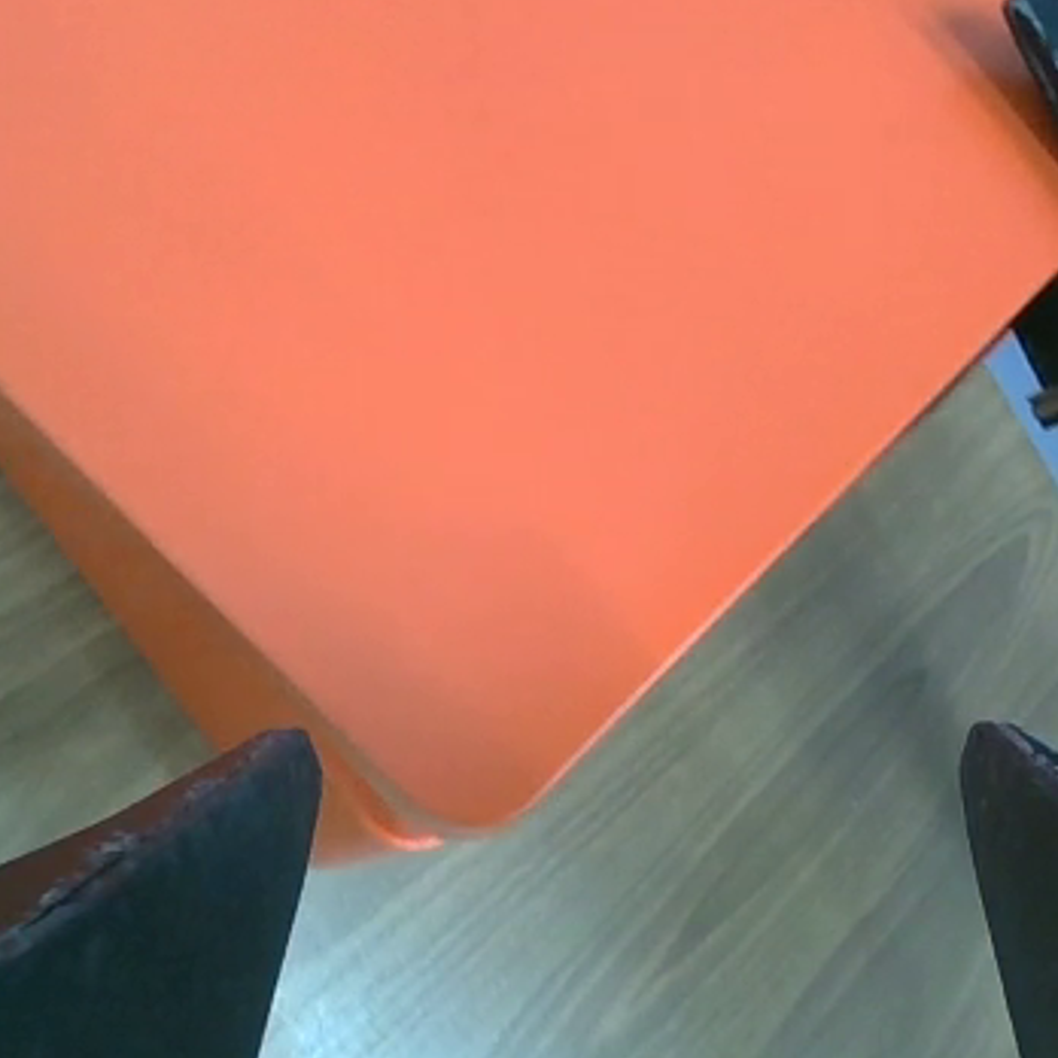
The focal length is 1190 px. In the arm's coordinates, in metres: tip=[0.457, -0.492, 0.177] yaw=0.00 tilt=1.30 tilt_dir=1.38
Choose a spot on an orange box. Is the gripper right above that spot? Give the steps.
Orange box: at (427, 272)
Where the gripper would land: (445, 827)
Error right in the image ≈ -0.013 m
Error up in the image ≈ 0.098 m
Image right, in the arm's axes = (cos(yaw), sin(yaw)) = (cos(0.00), sin(0.00)) = (1.000, 0.000)
Image up, in the arm's axes = (-sin(yaw), cos(yaw)) = (0.000, 1.000)
Move = error right × image right + error up × image up = -0.013 × (1.000, 0.000) + 0.098 × (0.000, 1.000) = (-0.013, 0.098) m
Target = tip + move = (0.457, -0.492) + (-0.013, 0.098) = (0.444, -0.394) m
Length of the move = √((-0.013)² + 0.098²) = 0.099 m
Lined up (within 0.02 m)? 0.099 ≥ 0.02, so no
